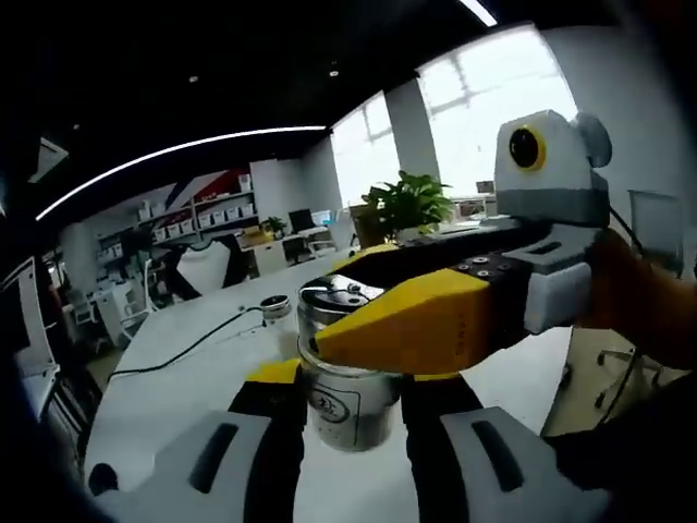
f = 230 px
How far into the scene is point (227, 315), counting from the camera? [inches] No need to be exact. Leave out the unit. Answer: 26
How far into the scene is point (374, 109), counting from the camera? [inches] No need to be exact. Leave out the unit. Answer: 116
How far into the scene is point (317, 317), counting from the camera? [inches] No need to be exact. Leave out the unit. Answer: 3
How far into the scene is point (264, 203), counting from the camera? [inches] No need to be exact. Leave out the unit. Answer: 189
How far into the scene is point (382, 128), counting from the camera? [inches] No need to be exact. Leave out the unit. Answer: 117
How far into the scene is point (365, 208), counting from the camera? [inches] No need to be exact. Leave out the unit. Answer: 42
